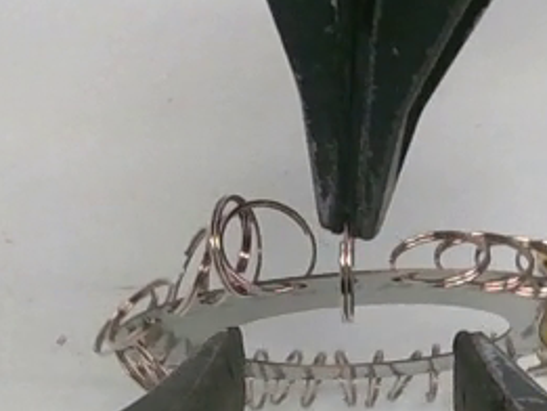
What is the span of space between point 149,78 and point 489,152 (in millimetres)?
169

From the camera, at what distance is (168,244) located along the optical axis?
0.377 m

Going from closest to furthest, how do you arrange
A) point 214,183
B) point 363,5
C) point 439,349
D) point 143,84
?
point 363,5
point 439,349
point 214,183
point 143,84

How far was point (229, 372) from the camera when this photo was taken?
0.433 feet

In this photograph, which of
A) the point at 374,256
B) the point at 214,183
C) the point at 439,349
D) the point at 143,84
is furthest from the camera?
the point at 143,84

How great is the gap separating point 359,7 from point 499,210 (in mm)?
245

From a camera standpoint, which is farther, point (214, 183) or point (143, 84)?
point (143, 84)

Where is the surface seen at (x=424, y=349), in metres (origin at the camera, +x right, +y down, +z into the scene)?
(0.064, 0.061, 0.340)

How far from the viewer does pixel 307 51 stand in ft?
0.448

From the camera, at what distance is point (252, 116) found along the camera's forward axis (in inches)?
15.61

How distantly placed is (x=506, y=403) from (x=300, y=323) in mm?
251

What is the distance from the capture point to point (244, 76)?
406 millimetres

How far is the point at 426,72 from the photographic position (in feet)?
0.437

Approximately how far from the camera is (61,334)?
36.8 cm

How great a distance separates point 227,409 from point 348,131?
0.179ft

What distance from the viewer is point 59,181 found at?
1.311ft

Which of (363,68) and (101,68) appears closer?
(363,68)

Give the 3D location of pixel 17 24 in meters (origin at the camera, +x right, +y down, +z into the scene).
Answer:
(-0.131, -0.093, 0.441)

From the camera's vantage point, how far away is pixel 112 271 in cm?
37.6

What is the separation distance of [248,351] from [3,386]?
0.108m

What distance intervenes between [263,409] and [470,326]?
0.094m

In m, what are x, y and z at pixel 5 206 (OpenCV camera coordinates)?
(-0.125, 0.001, 0.399)

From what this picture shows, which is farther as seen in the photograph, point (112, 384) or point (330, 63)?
point (112, 384)
